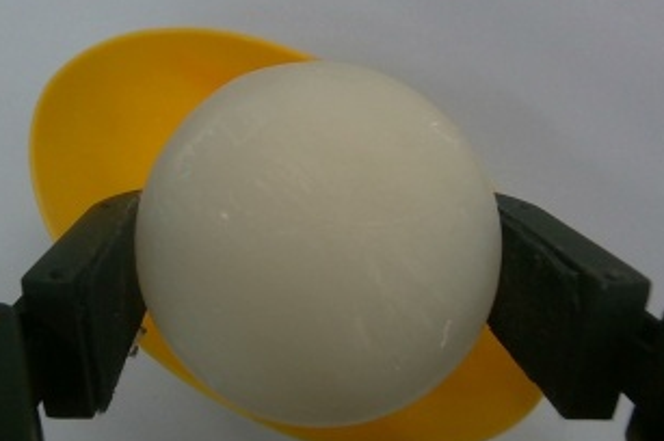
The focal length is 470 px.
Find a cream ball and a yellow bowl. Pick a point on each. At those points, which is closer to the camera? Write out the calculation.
Cream ball: pixel (319, 236), depth ≈ 7.4 cm
Yellow bowl: pixel (124, 94), depth ≈ 12.3 cm
Compare the depths: 7.4 < 12.3
Closer to the camera: cream ball
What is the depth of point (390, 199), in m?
0.075
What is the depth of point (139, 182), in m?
0.133
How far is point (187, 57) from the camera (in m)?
0.118
